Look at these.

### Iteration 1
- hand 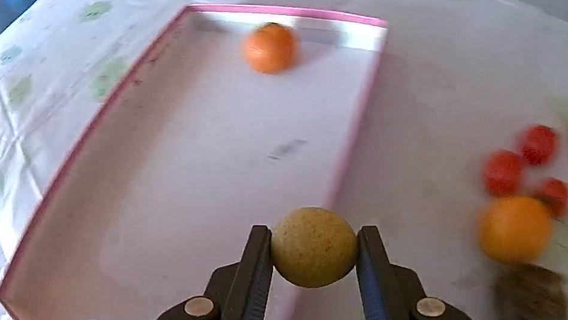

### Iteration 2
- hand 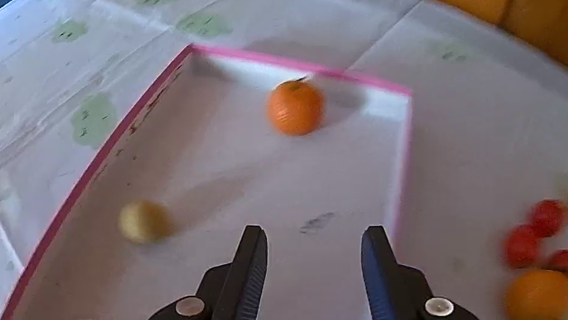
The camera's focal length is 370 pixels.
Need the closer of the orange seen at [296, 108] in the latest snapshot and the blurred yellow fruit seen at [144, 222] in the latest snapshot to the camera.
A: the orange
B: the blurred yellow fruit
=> B
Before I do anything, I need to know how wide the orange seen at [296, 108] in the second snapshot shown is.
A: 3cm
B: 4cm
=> B
